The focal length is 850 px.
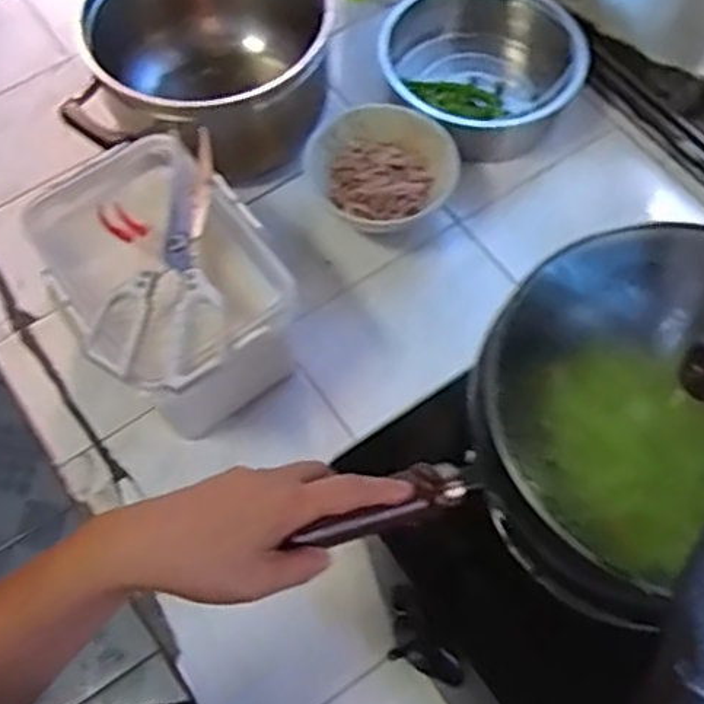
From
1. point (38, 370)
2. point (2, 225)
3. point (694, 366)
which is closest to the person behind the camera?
point (694, 366)

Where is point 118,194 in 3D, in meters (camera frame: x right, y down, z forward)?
(-0.209, -0.141, 0.758)

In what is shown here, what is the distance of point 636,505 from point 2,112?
765 millimetres

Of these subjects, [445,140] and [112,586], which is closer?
[112,586]

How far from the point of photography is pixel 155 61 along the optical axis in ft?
3.01

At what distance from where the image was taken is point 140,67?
2.993 feet

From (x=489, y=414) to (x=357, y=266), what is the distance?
0.31 metres

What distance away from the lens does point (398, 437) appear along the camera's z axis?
2.261ft

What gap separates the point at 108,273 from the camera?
2.507ft

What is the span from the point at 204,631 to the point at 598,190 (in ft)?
1.94

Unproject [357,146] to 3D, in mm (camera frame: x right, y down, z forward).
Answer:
(6, -202, 828)

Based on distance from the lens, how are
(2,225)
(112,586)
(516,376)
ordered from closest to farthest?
1. (112,586)
2. (516,376)
3. (2,225)

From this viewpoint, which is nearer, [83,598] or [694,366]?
[83,598]

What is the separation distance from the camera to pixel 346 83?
1033mm

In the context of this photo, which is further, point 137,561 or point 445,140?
point 445,140

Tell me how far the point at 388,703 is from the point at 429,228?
44.1 cm

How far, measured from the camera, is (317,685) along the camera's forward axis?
2.200 feet

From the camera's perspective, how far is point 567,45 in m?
0.89

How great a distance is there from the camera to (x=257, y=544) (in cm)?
43.3

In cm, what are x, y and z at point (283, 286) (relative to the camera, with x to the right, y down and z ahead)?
(-5.5, -5.3, 68.2)

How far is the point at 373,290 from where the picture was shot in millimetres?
842

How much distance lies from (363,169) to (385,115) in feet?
0.19

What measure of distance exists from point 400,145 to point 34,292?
394 millimetres
